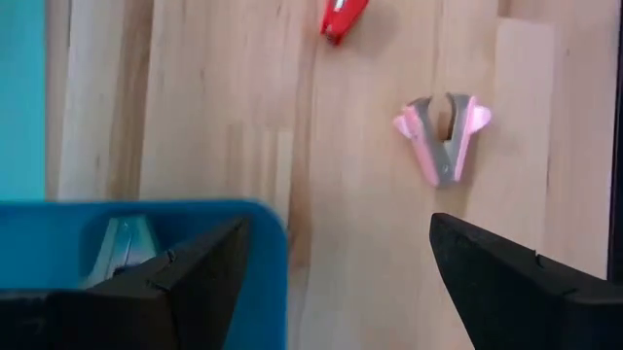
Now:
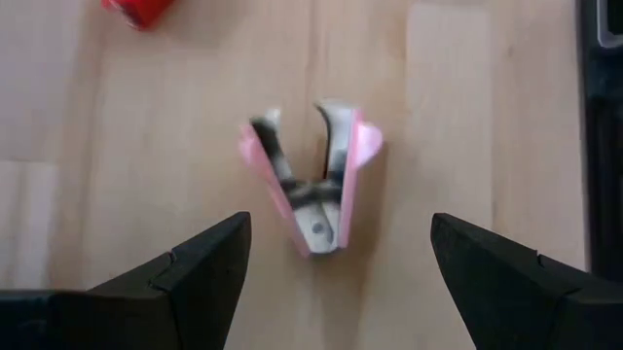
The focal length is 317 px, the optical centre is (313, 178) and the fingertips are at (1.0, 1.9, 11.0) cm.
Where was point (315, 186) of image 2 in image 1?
[441, 143]
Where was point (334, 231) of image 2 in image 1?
[452, 171]
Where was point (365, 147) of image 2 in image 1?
[478, 120]
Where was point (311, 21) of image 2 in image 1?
[434, 39]
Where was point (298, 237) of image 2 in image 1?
[430, 174]
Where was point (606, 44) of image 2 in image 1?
out of view
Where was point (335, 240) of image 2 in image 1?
[452, 177]
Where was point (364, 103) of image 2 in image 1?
[468, 91]
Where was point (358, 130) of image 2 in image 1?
[474, 110]
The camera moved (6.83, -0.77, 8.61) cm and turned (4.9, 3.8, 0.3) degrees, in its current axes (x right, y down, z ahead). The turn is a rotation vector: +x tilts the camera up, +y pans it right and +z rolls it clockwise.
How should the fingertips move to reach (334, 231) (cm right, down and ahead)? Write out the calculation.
Same point in image 1: (452, 171)
Lens distortion: small
Without the rotation = (452, 171) rotated by (-4.9, -3.8, -0.3) degrees = (428, 197)
Disparity in x = 428 - 334 = 94 px
Pixels from centre = 428 - 313 = 115 px
Depth = (focal length × move right - pixels from centre × move ahead) / disparity = (317 × 6.83 - 115 × 8.61) / 94 = (2165.11 - 990.15) / 94 = 1174.96 / 94 = 12.5 cm
Right of the camera = (x - centre x) × depth / focal length = (334 - 313) × 12.5 / 317 = 0.8 cm
Down from the camera = (y - centre y) × depth / focal length = (231 - 178) × 12.5 / 317 = 2.1 cm
From the fingertips = (right, down, depth) - fingertips = (0.8, 2.1, 12.5) - (1.0, 1.9, 11.0) = (-0.2, 0.2, 1.5) cm
Between the fingers? maybe
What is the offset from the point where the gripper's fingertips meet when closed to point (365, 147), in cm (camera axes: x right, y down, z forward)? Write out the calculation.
Same point in image 1: (478, 120)
Lens distortion: small
Without the rotation = (478, 120) rotated by (-4.9, -3.8, -0.3) degrees = (450, 148)
Disparity in x = 450 - 365 = 85 px
Pixels from centre = 450 - 313 = 137 px
Depth = (focal length × move right - pixels from centre × move ahead) / disparity = (317 × 6.83 - 137 × 8.61) / 85 = (2165.11 - 1179.57) / 85 = 985.54 / 85 = 11.6 cm
Right of the camera = (x - centre x) × depth / focal length = (365 - 313) × 11.6 / 317 = 1.9 cm
Down from the camera = (y - centre y) × depth / focal length = (147 - 178) × 11.6 / 317 = -1.1 cm
From the fingertips = (right, down, depth) - fingertips = (1.9, -1.1, 11.6) - (1.0, 1.9, 11.0) = (0.9, -3.0, 0.6) cm
Between the fingers? no
